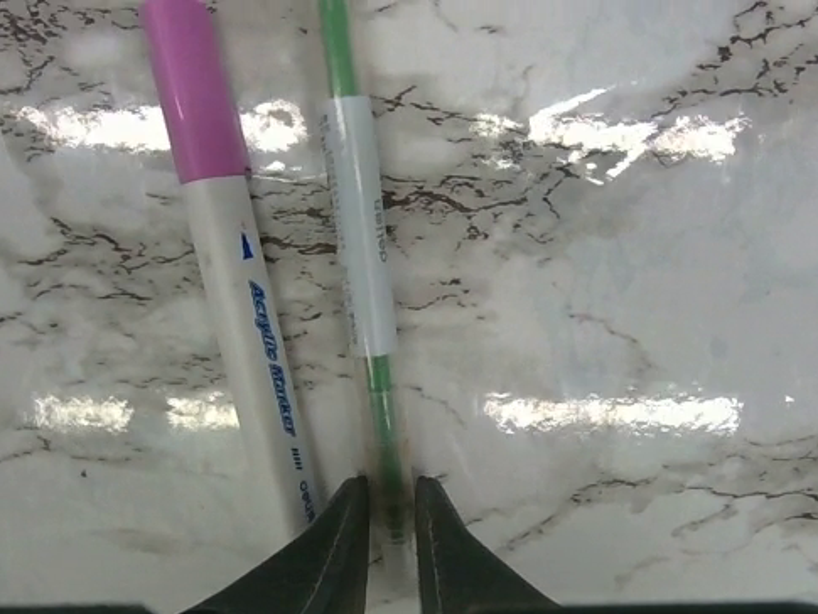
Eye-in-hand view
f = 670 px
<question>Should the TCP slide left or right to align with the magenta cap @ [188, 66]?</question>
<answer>Left.</answer>
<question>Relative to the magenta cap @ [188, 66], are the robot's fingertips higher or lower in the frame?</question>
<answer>Lower.</answer>
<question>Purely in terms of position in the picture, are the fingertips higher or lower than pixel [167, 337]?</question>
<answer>Lower.</answer>
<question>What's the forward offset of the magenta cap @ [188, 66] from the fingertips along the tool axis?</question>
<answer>1.7 in forward.</answer>
